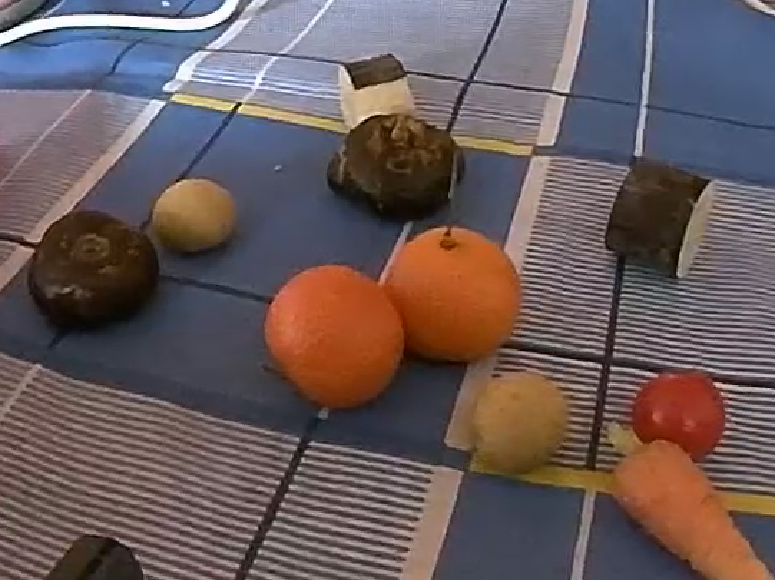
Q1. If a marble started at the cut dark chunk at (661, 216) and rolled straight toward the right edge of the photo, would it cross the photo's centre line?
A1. no

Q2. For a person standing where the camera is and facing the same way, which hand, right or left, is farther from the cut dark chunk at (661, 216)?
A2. left

